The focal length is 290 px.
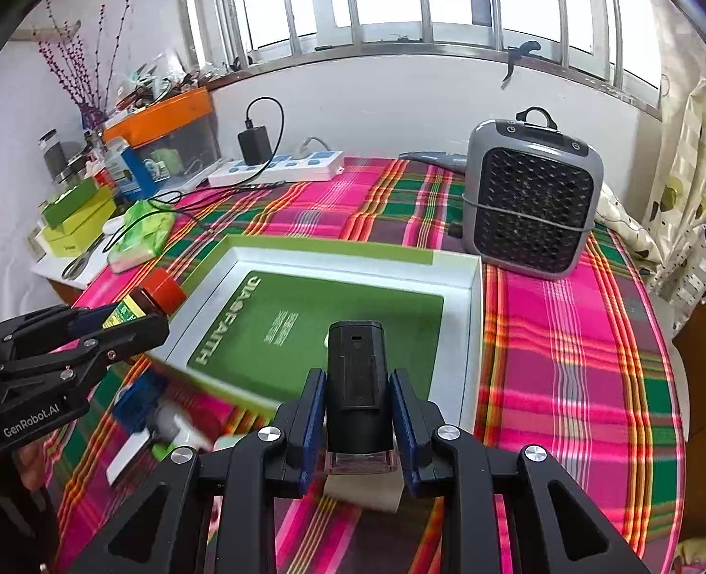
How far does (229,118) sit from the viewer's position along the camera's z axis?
1.991 ft

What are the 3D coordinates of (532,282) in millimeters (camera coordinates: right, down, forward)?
(165, -6, 233)

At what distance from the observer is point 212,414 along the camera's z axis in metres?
0.18

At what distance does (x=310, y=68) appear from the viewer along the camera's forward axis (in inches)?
19.23

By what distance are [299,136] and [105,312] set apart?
60.2cm

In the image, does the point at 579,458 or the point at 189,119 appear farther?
the point at 189,119

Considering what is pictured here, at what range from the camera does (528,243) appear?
21.0 centimetres

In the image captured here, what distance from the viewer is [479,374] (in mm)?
142

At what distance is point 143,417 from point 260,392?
0.09m

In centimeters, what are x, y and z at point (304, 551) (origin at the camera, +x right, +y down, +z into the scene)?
(-2.7, 14.3, 10.9)

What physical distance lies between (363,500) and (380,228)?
25.1 cm

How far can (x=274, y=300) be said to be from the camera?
247 mm

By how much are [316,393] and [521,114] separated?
0.27 metres

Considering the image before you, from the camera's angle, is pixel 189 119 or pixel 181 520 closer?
pixel 181 520

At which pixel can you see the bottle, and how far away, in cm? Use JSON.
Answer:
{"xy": [140, 301], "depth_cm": 13.3}

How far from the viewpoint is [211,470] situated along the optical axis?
2.41 inches

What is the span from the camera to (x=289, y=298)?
24.7 cm

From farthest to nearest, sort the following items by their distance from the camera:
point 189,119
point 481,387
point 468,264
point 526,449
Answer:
point 189,119, point 468,264, point 481,387, point 526,449
